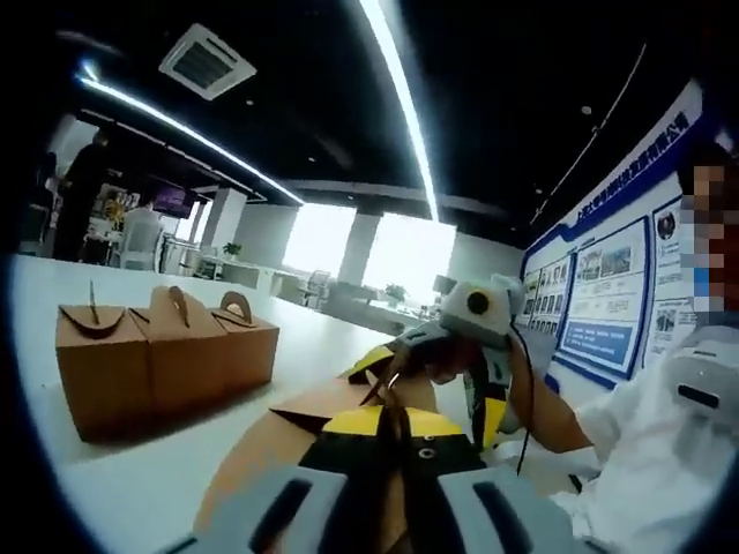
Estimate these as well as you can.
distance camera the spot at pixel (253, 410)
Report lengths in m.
0.222 m.
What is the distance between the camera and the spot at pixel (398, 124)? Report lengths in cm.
221.7 cm.
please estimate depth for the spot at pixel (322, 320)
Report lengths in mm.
899 mm.
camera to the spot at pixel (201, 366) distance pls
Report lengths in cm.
17.9 cm.
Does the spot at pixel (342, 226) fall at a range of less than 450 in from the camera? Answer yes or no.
Yes.
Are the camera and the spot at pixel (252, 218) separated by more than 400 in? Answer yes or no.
No.
